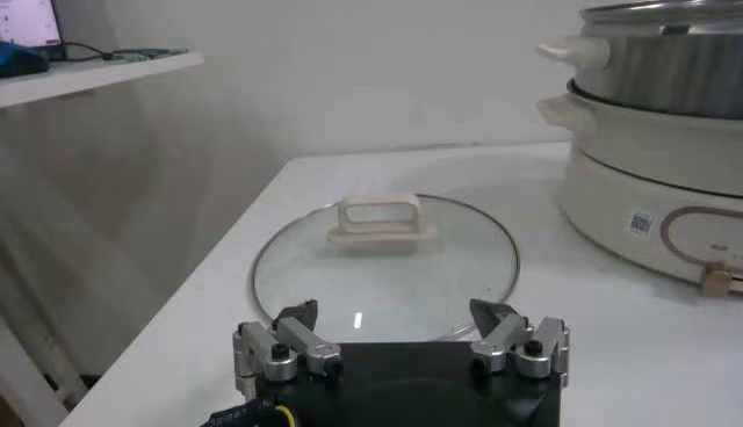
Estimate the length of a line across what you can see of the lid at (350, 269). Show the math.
Real size ≈ 27.7 cm
Edge pixels: (250, 273), (517, 263)
Apparent size = sqrt((517 - 250)^2 + (273 - 263)^2) = 267 px
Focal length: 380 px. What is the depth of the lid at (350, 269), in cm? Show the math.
Depth = focal length * real size / apparent size = 380 * 27.7 / 267 = 39.4 cm
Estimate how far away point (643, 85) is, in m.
0.306
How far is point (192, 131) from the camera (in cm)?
75.4
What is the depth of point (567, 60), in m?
0.348
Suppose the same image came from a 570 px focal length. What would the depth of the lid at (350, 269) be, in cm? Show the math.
Depth = focal length * real size / apparent size = 570 * 27.7 / 267 = 59.1 cm
